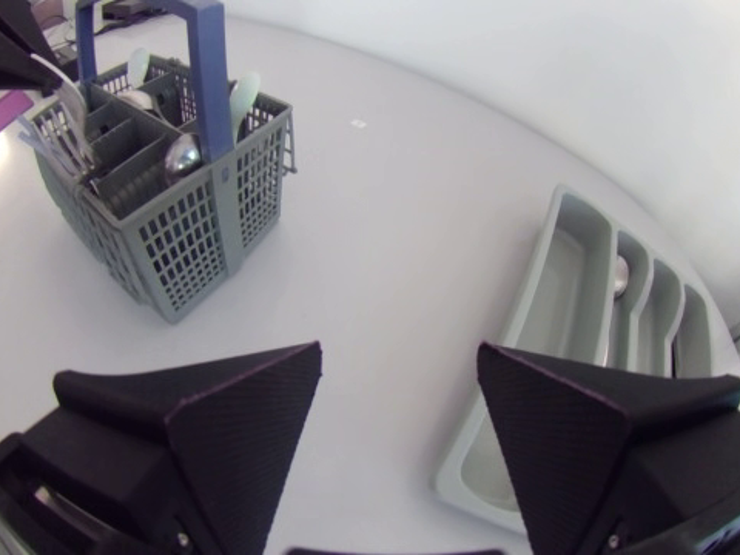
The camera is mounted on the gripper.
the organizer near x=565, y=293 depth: 13 inches
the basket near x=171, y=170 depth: 7 inches
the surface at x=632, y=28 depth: 13 inches
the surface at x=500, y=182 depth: 17 inches
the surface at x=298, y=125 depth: 16 inches
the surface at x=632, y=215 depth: 19 inches
